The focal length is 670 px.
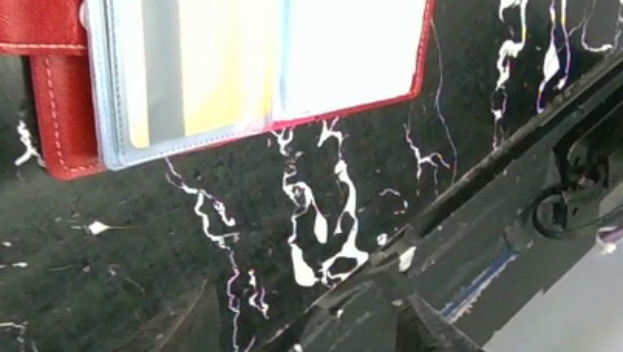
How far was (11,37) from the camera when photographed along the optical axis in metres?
0.16

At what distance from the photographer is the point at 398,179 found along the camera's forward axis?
0.30 meters

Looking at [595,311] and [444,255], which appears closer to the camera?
[444,255]

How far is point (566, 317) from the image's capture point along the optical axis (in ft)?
1.63

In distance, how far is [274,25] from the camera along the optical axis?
0.707ft

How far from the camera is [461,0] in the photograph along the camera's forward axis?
0.29 meters

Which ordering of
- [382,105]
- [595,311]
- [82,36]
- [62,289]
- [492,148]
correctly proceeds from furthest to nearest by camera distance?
[595,311]
[492,148]
[382,105]
[62,289]
[82,36]

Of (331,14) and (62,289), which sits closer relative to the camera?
(62,289)

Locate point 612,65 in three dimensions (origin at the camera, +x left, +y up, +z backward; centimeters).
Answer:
(-18.1, 6.6, -40.3)

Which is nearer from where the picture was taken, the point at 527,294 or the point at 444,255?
the point at 444,255

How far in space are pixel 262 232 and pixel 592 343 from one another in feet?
1.36

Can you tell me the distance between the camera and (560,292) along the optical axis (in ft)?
1.54

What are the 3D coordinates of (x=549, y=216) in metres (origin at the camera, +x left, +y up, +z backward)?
(-0.148, -0.026, -0.414)

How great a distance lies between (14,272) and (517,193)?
0.28 meters

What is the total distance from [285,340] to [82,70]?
0.515 ft

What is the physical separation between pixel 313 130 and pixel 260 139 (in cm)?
2.5

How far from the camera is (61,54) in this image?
179mm

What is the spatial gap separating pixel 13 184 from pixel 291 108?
0.09 metres

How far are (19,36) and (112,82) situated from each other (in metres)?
0.03

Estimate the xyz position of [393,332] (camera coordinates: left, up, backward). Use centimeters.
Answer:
(-4.3, -8.3, -34.7)

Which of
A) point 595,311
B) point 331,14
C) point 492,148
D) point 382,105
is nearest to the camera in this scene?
point 331,14

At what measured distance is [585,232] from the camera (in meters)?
0.45

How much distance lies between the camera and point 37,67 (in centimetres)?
17.8
